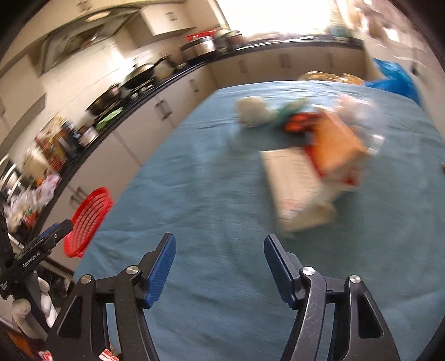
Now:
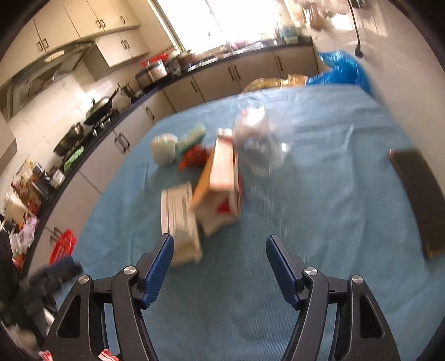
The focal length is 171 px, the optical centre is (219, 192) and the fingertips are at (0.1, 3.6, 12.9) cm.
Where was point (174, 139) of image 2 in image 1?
[267, 102]
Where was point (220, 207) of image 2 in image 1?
[345, 176]
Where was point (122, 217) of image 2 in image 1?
[198, 175]
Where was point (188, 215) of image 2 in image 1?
[311, 179]
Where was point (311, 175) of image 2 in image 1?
[397, 165]
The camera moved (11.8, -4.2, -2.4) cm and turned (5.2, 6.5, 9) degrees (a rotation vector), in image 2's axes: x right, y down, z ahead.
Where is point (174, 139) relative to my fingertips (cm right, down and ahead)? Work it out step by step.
Same point in image 1: (267, 102)
Lens distortion: too large to triangulate
Estimated depth ≈ 31.7 cm
Right of the camera ≈ -8.7 cm
Down from the camera ≈ -10.3 cm
Offset = (right, down, depth) - fingertips = (-8.7, -10.3, 31.7) - (0.1, 3.6, 12.9) = (-8.8, -13.9, 18.8) cm
Between the fingers? no
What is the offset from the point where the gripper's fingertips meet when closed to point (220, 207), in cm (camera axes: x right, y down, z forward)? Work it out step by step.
Same point in image 1: (345, 176)
Lens distortion: too large to triangulate
Estimated depth ≈ 18.4 cm
Right of the camera = (x - centre x) × depth / focal length = (220 - 219) × 18.4 / 171 = 0.1 cm
Down from the camera = (y - centre y) × depth / focal length = (207 - 192) × 18.4 / 171 = 1.6 cm
Offset = (right, down, depth) - fingertips = (0.1, 1.6, 18.4) - (0.1, 3.6, 12.9) = (0.0, -2.0, 5.5) cm
Between the fingers? no
